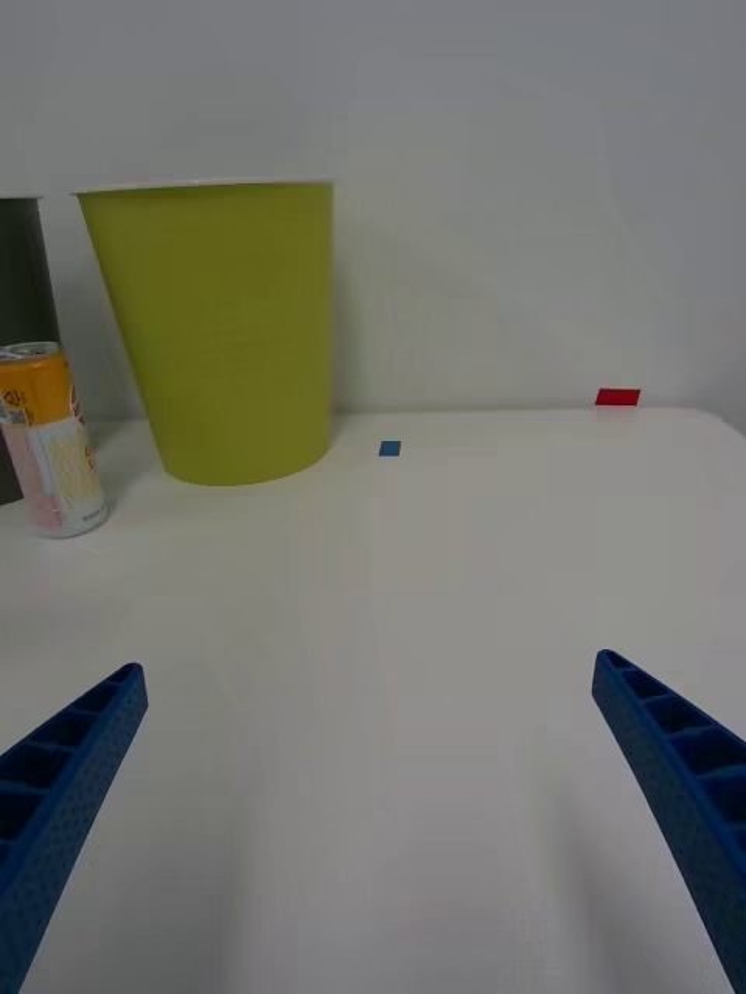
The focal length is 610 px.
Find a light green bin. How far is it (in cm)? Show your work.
Position in the image: (226, 331)
Edges: (204, 185), (220, 486)
Size in pixels = sqrt((220 - 204)**2 + (486 - 185)**2) = 301 px
Actual size ~ 22.7 cm
Depth = focal length * actual size / size in pixels = 610 * 22.7 / 301 = 46.0 cm
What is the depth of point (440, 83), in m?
0.517
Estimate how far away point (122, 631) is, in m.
0.345
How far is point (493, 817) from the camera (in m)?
0.235
